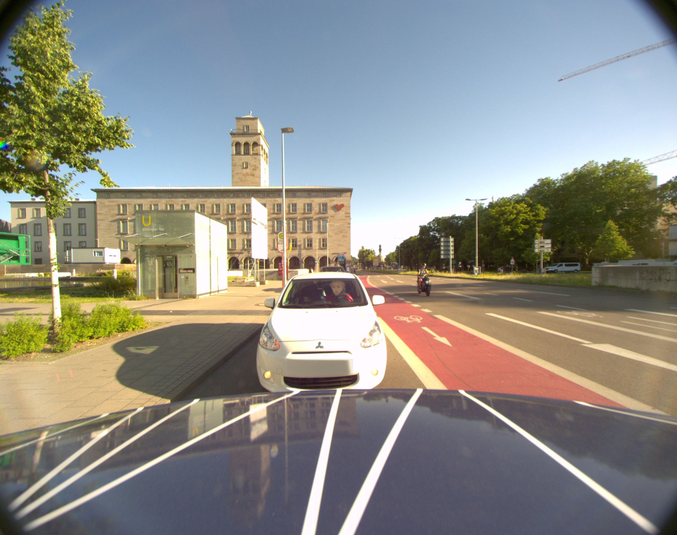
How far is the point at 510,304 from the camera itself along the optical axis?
9291 millimetres

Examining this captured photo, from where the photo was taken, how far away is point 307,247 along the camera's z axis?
183 ft

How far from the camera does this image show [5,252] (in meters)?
45.1

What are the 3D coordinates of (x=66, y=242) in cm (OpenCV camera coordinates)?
(-6690, -680, 5831)

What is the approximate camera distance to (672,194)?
48382 millimetres

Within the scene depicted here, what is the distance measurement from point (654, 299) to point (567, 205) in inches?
2778

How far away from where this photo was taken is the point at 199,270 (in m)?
11.7

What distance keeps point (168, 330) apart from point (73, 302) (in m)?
8.56

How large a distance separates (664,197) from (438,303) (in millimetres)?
75893

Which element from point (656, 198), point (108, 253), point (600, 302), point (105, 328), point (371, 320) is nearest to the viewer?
point (371, 320)

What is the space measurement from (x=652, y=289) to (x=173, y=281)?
21.6m

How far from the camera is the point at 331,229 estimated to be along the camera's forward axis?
5599 centimetres

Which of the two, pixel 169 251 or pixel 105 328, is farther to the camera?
pixel 169 251

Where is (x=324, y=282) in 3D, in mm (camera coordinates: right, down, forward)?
(-278, 234, 4394)

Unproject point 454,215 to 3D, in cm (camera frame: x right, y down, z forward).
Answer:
(3598, -1724, 7451)

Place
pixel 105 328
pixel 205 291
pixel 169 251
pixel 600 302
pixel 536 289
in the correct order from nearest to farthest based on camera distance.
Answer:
pixel 105 328, pixel 600 302, pixel 169 251, pixel 205 291, pixel 536 289

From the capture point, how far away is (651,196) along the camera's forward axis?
2075 inches

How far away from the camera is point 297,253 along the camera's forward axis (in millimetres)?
55928

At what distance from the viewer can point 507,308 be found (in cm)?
864

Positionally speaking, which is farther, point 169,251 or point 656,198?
point 656,198

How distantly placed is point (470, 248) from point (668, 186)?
42.6 meters

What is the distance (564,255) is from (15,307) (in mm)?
105306

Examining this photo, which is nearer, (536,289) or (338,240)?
(536,289)
